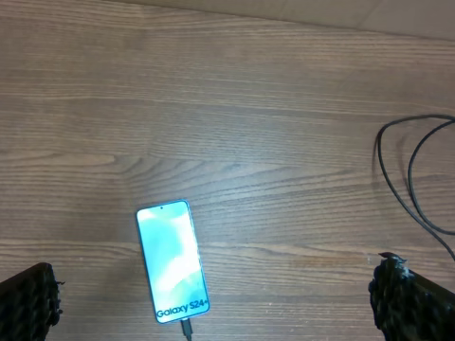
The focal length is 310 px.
1. What's the camera's distance to the phone at (168, 237), in centimeters? Format: JSON
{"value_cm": 43.2}
2. In the real world, how wide is the phone at (168, 237), in centimeters? Format: JSON
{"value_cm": 7.4}
3. Length of the phone at (168, 237) (longest side), in centimeters? Format: JSON
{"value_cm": 15.6}
